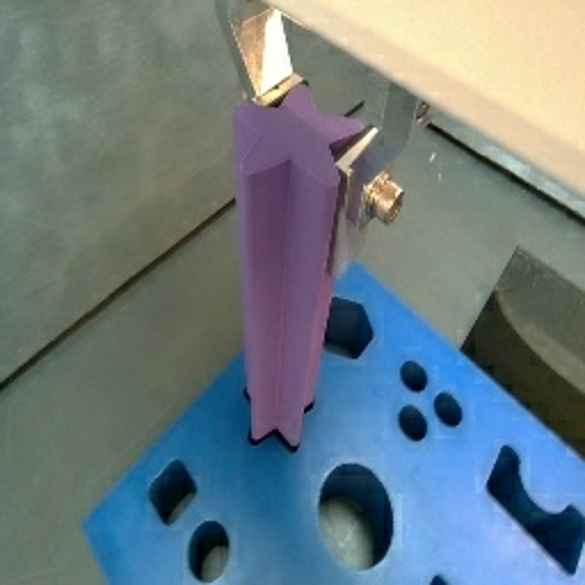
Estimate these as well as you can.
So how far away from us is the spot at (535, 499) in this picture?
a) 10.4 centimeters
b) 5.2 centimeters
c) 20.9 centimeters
c
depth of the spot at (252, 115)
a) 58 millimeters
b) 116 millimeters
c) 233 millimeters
b
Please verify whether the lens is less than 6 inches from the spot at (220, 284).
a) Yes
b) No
b
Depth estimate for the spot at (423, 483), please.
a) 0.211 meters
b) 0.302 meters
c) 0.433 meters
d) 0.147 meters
a
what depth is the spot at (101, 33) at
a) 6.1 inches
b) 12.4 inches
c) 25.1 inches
b
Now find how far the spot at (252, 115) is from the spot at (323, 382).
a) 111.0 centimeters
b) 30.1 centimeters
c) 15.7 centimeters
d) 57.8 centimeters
c
